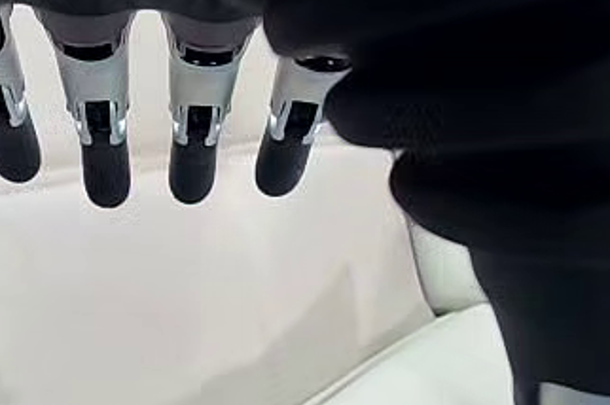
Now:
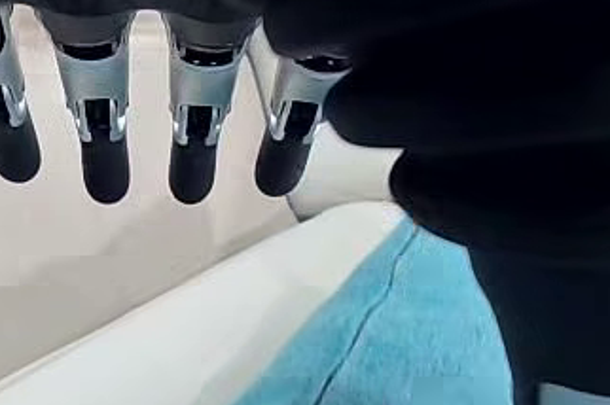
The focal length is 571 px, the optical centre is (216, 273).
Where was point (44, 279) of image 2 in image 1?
[213, 388]
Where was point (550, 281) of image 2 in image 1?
on the gripper
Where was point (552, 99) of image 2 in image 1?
on the gripper
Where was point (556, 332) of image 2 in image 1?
on the gripper
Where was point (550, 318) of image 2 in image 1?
on the gripper
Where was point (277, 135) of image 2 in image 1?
on the gripper
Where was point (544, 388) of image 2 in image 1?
on the gripper
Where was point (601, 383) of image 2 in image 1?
on the gripper
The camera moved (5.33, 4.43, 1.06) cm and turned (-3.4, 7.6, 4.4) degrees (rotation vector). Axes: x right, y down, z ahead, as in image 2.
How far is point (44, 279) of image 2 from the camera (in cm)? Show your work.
Match in image 1: (213, 388)
Lens distortion: small
With the camera's turn undone = (213, 388) rotated by (3.4, -7.6, -4.4) degrees = (145, 357)
Disparity in x = 145 - 44 = 101 px
Pixels from centre = 145 - 216 = -71 px
Depth = (focal length * move right - pixels from centre * move ahead) / disparity = (571 * 5.33 - (-71) * 1.06) / 101 = (3043.43 - (-75.26)) / 101 = 3118.69 / 101 = 30.9 cm
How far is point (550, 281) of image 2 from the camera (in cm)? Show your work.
Match in image 1: it moves with the camera, so can't triangulate
Depth by eye ≈ 5.5 cm
